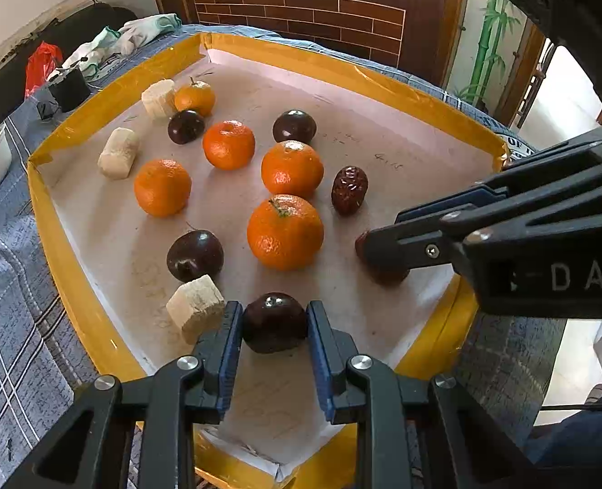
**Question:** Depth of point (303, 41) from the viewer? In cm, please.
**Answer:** 29.0 cm.

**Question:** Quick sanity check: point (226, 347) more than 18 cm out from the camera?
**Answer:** No.

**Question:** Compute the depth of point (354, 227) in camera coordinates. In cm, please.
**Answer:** 15.5 cm.

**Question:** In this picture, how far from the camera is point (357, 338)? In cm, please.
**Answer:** 12.8 cm.

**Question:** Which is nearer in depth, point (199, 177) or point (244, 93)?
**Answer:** Point (199, 177).

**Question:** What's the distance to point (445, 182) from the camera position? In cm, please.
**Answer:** 16.8 cm.

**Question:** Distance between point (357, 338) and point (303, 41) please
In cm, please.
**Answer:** 34.4 cm.

